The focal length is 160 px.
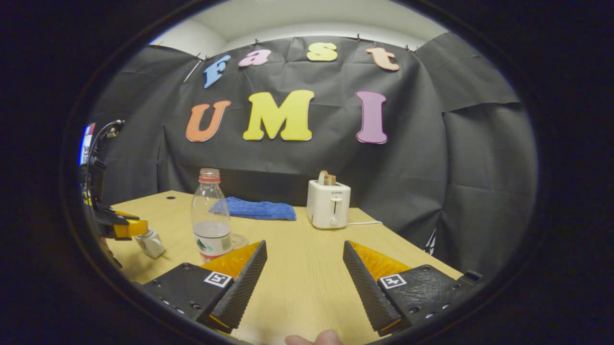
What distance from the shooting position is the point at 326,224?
1.563ft

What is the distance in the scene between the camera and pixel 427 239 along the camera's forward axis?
26.23 inches

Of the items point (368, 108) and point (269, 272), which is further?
point (368, 108)

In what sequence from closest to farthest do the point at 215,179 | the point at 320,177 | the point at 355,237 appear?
the point at 215,179 → the point at 355,237 → the point at 320,177

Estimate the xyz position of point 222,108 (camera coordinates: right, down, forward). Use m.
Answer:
(-0.460, -0.506, 0.698)

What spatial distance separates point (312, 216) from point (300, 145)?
371 millimetres

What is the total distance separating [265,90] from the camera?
673 millimetres

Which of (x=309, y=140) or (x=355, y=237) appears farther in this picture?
(x=309, y=140)

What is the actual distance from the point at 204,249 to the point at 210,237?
0.031 metres

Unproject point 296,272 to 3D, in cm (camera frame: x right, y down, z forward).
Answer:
(-1.4, 18.3, 25.7)

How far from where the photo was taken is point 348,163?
0.670 meters

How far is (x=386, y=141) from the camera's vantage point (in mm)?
623

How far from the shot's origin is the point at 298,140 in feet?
2.237

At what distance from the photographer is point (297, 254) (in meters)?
0.330

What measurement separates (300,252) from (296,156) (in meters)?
0.483

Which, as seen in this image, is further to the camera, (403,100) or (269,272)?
(403,100)

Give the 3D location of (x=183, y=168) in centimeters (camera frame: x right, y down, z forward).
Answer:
(-68.7, -11.8, 69.6)

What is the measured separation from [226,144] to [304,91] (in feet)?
1.630

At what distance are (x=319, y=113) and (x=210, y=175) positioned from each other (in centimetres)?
62.0

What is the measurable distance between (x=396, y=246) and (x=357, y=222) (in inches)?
8.03

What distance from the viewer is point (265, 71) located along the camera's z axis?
660 millimetres

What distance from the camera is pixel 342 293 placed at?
197mm

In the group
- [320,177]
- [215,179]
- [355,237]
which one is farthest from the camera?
[320,177]
